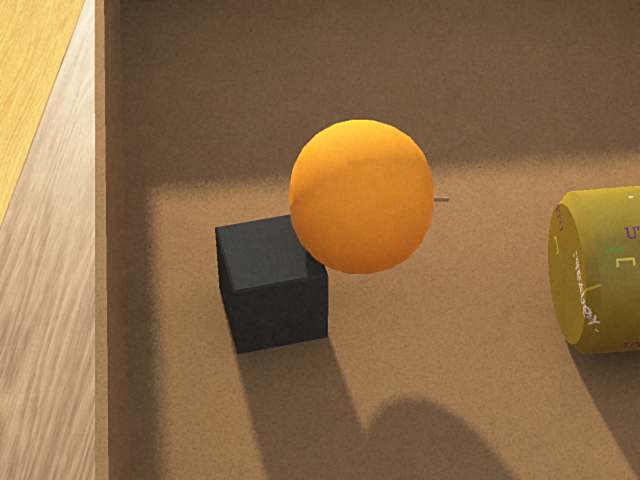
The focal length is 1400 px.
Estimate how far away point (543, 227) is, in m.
0.837
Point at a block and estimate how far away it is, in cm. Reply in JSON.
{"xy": [270, 285], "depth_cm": 73.4}
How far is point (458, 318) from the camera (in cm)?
78.5
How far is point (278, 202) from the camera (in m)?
0.853
